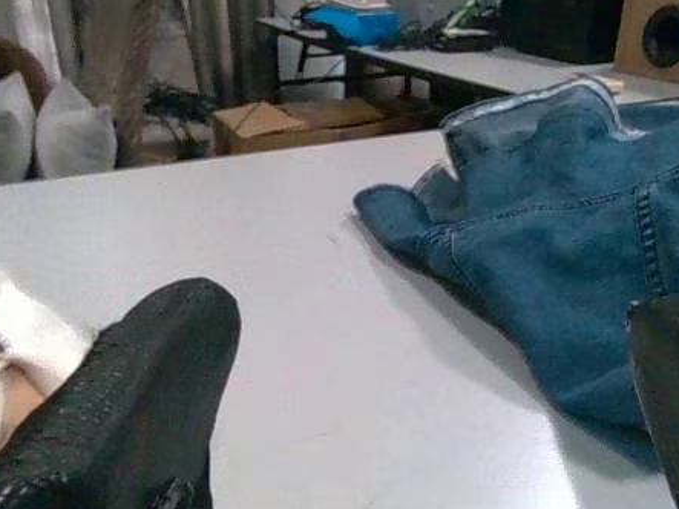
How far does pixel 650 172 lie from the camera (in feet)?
1.231

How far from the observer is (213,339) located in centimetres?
9.2

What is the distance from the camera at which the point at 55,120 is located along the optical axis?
4.201ft

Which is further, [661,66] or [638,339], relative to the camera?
[661,66]

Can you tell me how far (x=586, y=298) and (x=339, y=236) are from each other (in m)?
0.234

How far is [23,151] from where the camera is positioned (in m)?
1.231

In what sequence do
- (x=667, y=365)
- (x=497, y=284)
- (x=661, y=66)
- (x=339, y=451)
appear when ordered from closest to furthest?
(x=667, y=365) → (x=339, y=451) → (x=497, y=284) → (x=661, y=66)

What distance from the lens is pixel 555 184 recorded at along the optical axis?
422 mm

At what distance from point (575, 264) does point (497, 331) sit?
6.6cm

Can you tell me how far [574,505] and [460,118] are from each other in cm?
34.6

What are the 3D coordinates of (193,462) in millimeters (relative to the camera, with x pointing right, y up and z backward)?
(-20, -29, -86)

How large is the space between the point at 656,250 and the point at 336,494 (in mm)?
209

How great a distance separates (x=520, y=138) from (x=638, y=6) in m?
0.850

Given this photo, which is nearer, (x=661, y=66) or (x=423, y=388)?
(x=423, y=388)

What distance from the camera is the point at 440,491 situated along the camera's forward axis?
0.275 metres

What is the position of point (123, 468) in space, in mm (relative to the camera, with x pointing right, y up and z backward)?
(-22, -22, -65)

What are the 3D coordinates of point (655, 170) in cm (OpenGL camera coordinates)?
(19.4, 5.1, -37.3)

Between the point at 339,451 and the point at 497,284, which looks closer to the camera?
the point at 339,451

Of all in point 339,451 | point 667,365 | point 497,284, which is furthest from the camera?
point 497,284

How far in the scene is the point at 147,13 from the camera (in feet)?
4.095

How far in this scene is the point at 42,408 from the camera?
0.220 ft

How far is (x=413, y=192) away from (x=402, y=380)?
23.0cm

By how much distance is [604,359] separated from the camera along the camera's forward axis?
0.308 m
